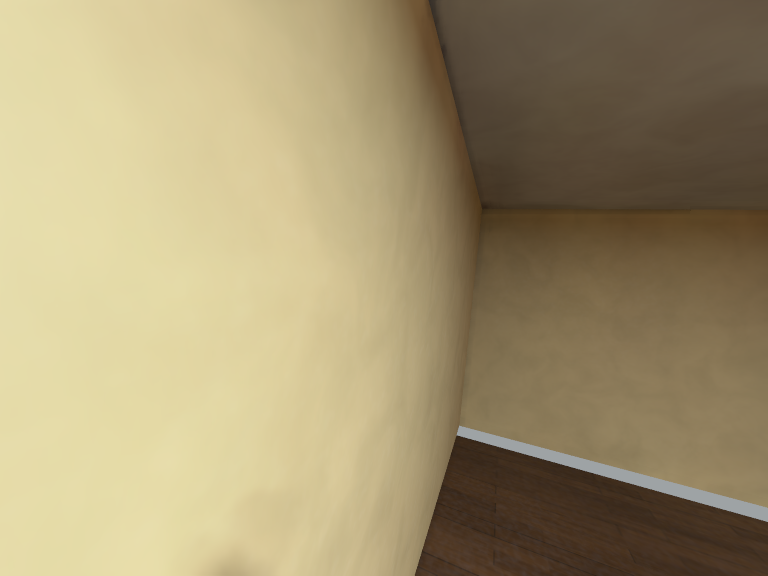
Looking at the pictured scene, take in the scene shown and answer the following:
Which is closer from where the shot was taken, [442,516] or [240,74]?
[240,74]

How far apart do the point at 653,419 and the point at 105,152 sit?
188.01 inches

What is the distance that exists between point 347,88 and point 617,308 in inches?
158.49

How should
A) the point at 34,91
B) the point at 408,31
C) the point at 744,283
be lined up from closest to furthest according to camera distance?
the point at 34,91, the point at 408,31, the point at 744,283

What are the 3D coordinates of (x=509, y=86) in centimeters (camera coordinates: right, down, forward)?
(62.9, -101.0, 148.5)

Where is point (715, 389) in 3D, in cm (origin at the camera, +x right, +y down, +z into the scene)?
(351.6, 107.6, 314.3)

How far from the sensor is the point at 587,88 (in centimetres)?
144.8

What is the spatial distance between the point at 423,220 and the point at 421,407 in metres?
1.031

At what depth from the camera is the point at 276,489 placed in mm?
545

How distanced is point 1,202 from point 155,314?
0.143m

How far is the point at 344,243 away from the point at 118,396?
0.474 meters

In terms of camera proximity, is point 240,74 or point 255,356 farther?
point 255,356

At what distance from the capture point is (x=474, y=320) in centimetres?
404.0

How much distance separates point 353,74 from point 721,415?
4754 mm

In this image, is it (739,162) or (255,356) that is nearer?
(255,356)

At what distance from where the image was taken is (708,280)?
124.18 inches

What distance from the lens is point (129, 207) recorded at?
11.43 inches

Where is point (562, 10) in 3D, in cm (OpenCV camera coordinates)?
(63.6, -98.9, 105.6)

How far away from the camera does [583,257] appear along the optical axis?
356.8 cm

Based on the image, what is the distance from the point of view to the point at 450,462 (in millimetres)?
3279

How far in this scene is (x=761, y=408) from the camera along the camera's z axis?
3015mm

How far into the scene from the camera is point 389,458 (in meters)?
1.188

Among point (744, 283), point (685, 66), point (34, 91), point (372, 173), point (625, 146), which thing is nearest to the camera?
point (34, 91)
